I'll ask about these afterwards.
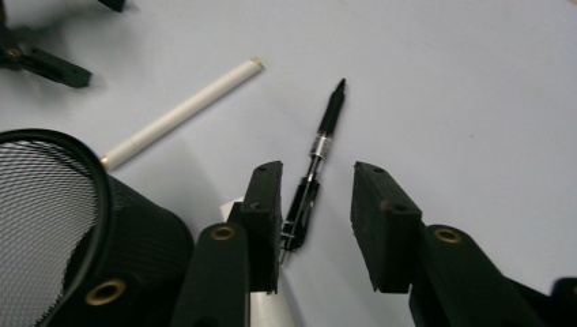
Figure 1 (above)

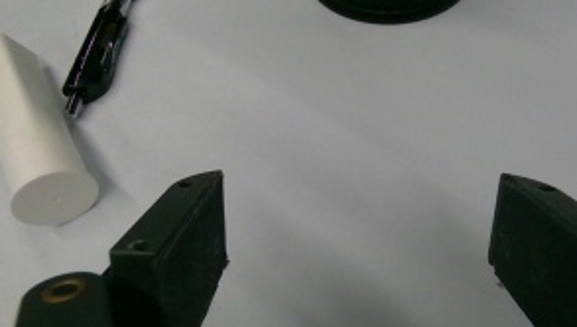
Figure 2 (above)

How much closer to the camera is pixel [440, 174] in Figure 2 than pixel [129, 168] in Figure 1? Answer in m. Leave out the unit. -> 0.069
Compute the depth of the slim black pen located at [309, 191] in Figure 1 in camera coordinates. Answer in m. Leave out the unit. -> 0.193
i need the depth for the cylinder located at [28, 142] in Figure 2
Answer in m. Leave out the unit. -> 0.152
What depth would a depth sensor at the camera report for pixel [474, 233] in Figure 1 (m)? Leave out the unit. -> 0.185
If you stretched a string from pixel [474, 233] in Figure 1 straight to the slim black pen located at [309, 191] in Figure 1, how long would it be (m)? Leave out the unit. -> 0.107
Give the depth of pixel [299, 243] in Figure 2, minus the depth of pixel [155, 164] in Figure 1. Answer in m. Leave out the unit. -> -0.075
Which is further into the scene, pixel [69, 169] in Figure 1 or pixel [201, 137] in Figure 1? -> pixel [201, 137] in Figure 1
